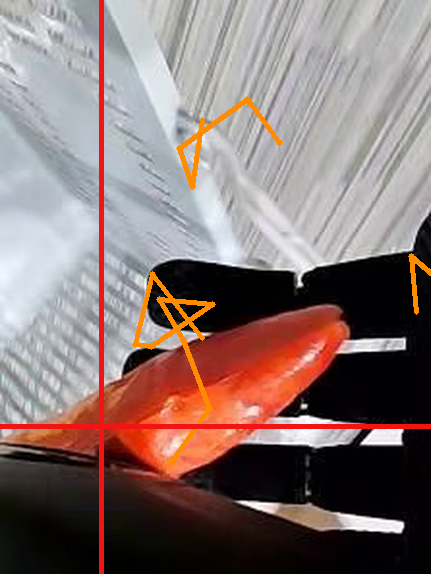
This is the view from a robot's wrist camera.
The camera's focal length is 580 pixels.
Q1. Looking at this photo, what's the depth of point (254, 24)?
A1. ~95.3 centimetres.

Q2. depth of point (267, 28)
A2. ~96.9 centimetres.

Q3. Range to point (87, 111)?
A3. ~33.7 centimetres.

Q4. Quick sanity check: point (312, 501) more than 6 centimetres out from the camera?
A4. Yes.

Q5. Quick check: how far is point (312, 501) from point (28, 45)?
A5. ~25.2 centimetres.

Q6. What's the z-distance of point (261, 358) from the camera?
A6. ~11.1 centimetres.

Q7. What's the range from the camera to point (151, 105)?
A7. ~28.7 centimetres.

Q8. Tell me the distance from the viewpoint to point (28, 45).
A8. ~30.5 centimetres.

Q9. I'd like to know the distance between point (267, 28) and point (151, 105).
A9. ~74.5 centimetres.

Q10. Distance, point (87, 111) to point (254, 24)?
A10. ~68.4 centimetres.

